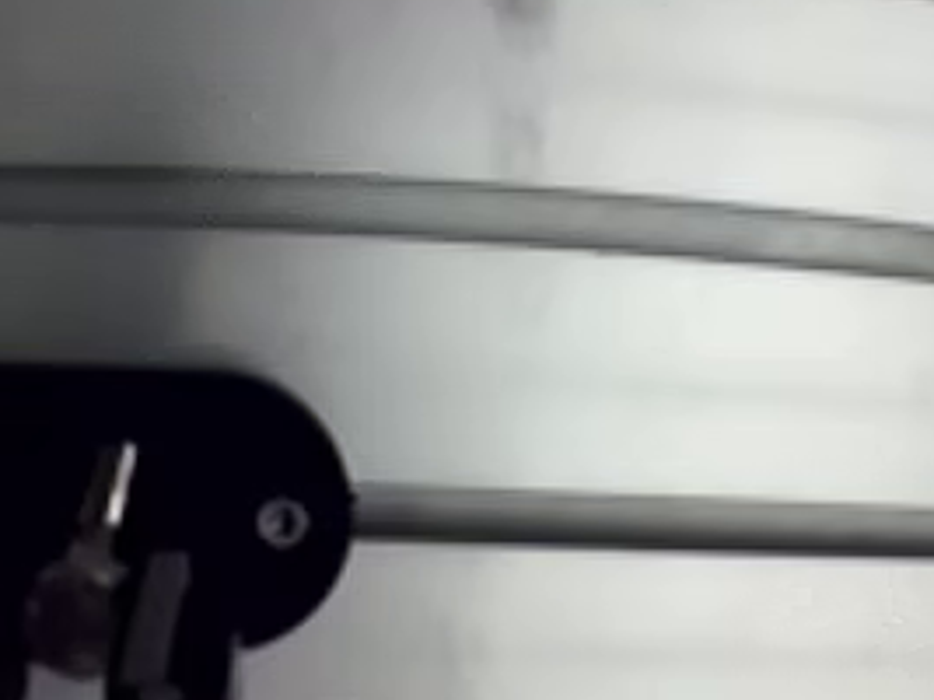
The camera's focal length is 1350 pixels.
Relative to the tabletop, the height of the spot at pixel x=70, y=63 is 0 centimetres.
